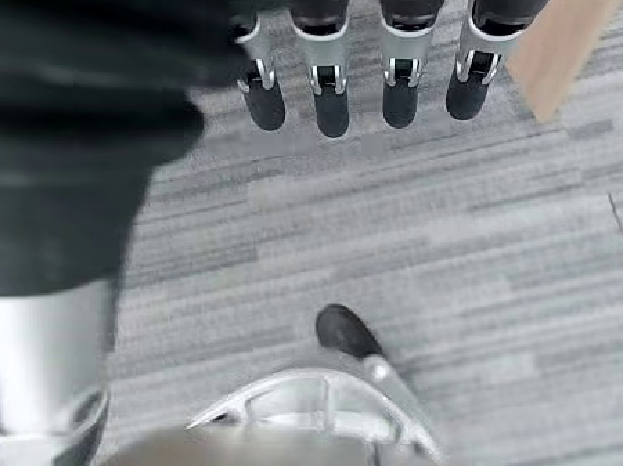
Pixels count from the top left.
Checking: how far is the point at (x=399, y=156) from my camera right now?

The camera sees the point at (x=399, y=156) at a depth of 66.7 centimeters.

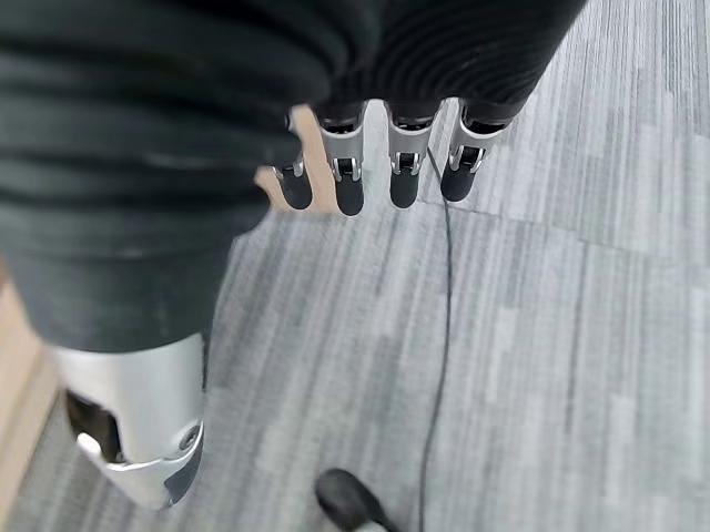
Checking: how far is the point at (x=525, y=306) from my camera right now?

The camera sees the point at (x=525, y=306) at a depth of 59.6 centimeters.

